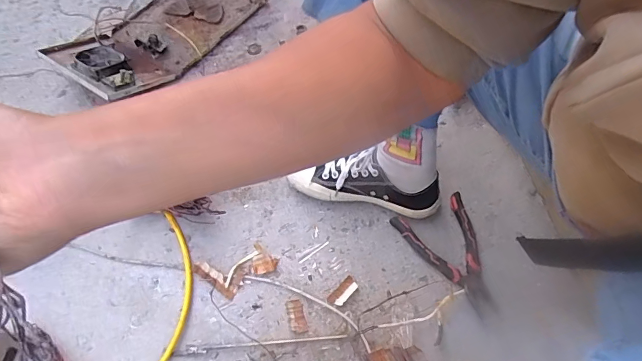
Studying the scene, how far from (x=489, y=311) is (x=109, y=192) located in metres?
0.542

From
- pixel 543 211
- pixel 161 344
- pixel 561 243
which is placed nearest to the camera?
pixel 561 243

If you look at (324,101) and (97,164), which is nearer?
(97,164)

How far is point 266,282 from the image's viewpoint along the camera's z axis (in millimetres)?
610

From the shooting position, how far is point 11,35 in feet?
2.906

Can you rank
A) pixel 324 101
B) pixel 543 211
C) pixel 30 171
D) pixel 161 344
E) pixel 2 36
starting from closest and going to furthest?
pixel 30 171
pixel 324 101
pixel 161 344
pixel 543 211
pixel 2 36

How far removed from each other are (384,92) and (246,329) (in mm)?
447

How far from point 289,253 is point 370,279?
5.22 inches

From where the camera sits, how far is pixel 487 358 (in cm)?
54.6

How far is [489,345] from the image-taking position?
0.554 m

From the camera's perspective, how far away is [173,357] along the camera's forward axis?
1.830ft

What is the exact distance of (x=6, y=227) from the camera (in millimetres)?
183

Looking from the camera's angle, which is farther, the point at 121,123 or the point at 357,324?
the point at 357,324

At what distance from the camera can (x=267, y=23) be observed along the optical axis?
2.974ft

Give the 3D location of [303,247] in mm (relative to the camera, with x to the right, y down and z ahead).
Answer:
(-28, 106, 642)

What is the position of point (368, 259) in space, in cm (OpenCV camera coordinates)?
(7.4, 12.3, 63.0)

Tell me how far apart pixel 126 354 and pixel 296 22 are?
0.721 metres

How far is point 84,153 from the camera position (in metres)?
0.188

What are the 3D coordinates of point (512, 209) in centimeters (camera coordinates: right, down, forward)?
(30.9, 4.6, 65.0)

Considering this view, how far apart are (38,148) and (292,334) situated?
1.518 ft

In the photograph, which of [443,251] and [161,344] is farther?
[443,251]

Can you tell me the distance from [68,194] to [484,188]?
64.1 cm

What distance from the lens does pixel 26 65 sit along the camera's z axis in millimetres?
836
